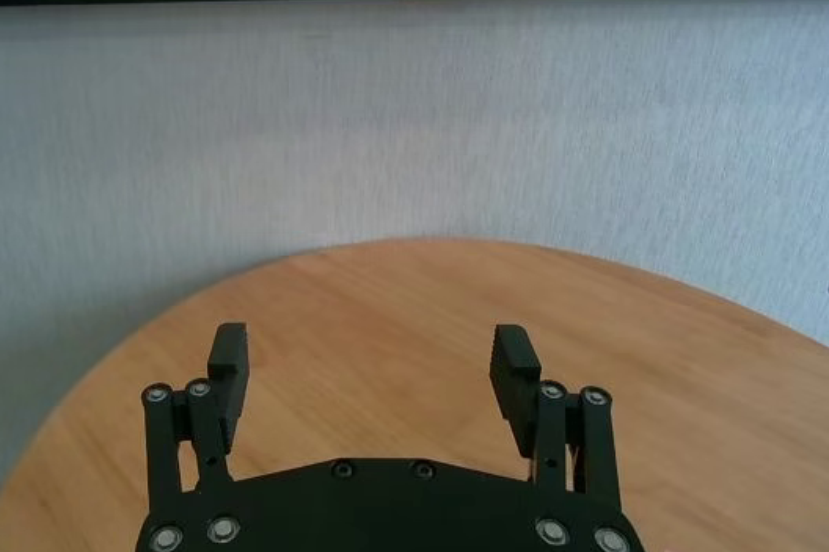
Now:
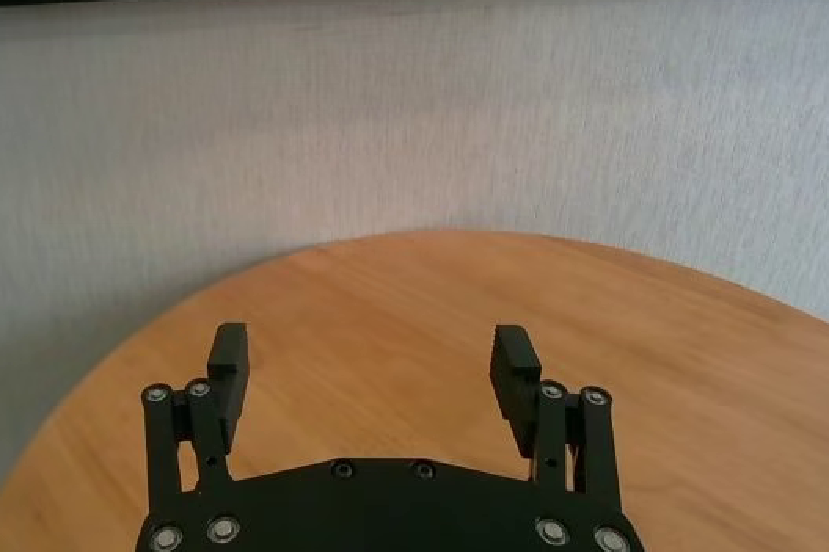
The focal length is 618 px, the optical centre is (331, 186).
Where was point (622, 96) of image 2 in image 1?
[618, 113]
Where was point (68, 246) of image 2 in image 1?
[73, 243]
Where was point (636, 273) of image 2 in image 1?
[628, 285]
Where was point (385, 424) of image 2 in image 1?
[384, 423]
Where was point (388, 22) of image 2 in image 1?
[395, 34]
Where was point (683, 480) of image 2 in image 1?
[671, 484]
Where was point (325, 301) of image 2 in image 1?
[326, 304]
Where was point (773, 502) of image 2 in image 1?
[755, 506]
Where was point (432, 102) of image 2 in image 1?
[434, 113]
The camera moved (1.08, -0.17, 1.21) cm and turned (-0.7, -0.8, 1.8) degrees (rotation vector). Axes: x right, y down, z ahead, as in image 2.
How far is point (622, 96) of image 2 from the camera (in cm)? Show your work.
In image 1: (618, 113)
Lens distortion: small
Corrected for the turn = (618, 113) rotated by (0.7, 0.8, -1.8) degrees = (626, 96)
Parallax in x = 626 - 622 = 4 px, too small to triangulate
Depth by eye ≈ 61.8 cm
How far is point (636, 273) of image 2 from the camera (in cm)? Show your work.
In image 1: (628, 285)
Lens distortion: small
Corrected for the turn = (628, 285) rotated by (0.7, 0.8, -1.8) degrees = (641, 268)
Parallax in x = 641 - 636 = 5 px, too small to triangulate
Depth by eye ≈ 52.7 cm
